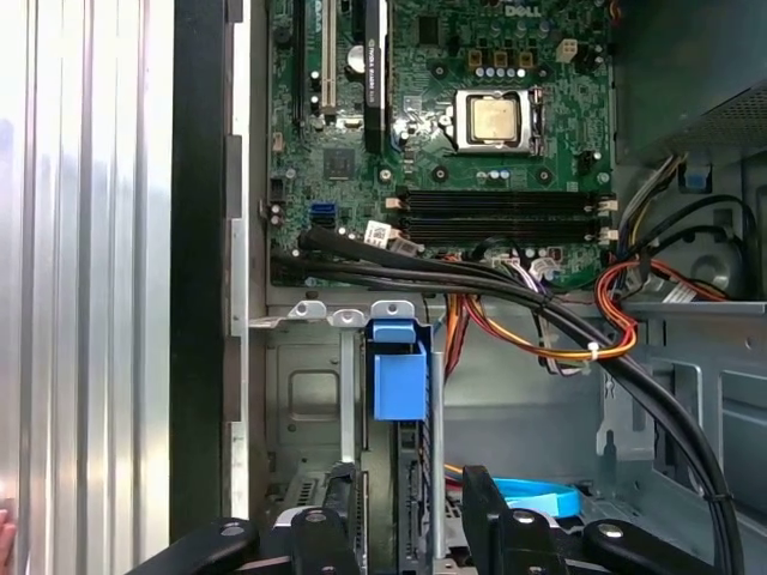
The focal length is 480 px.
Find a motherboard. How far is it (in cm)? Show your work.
Position in the image: (440, 126)
Endpoints: (271, 143), (610, 143)
Span in the image = 610 - 271 = 339 px
Physical span ≈ 24.4 cm
Distance = focal length * physical span / span in the image = 480 * 24.4 / 339 = 34.5 cm
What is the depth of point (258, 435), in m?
0.305
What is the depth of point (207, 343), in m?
0.170
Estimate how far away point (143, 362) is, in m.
0.339
